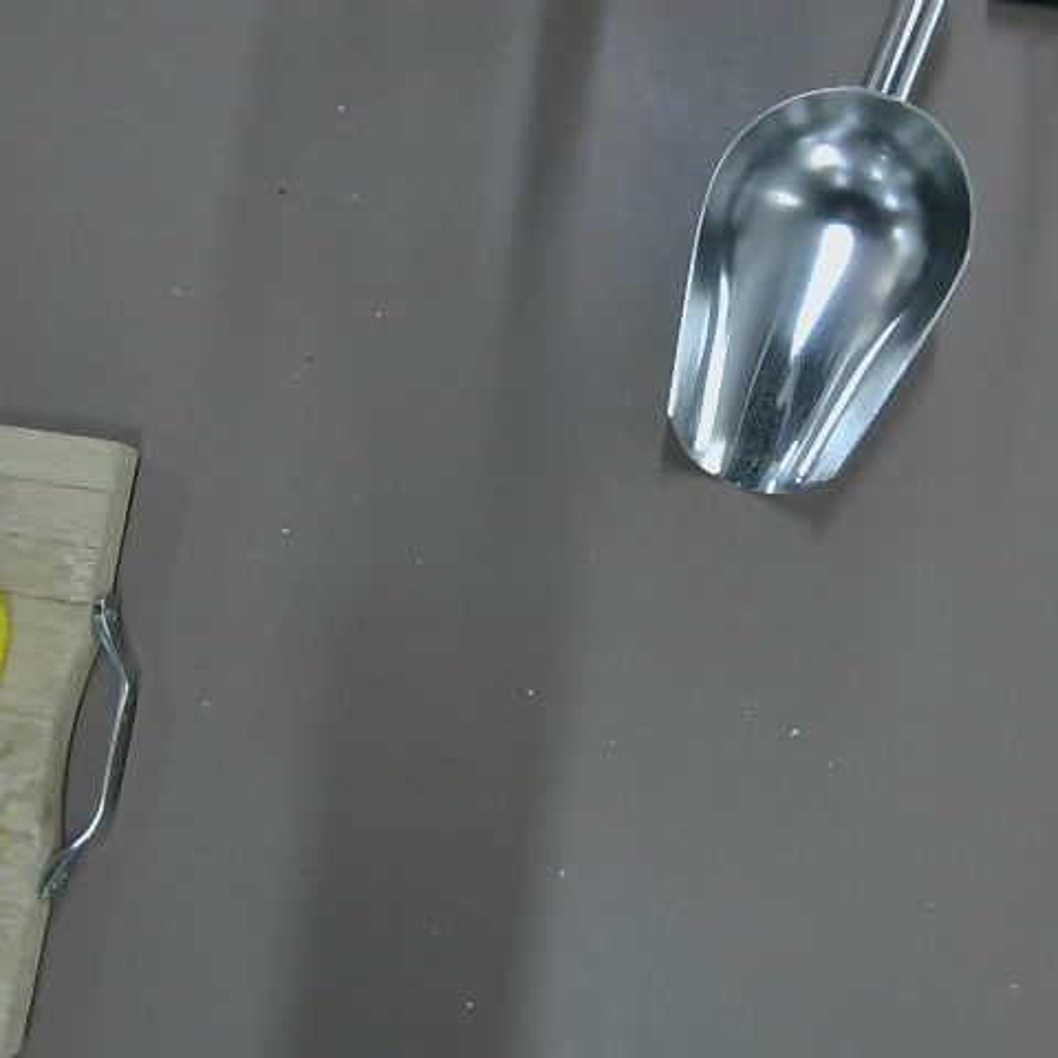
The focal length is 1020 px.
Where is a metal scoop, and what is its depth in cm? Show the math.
Position in the image: (823, 289)
Endpoints: (781, 495), (863, 86)
Size in pixels = √((863 - 781)² + (495 - 86)²) = 417 px
Real size ≈ 14.9 cm
Distance = focal length · real size / size in pixels = 1020 · 14.9 / 417 = 36.4 cm
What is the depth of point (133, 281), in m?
0.425
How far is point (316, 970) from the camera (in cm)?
38.8
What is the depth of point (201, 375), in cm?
41.8
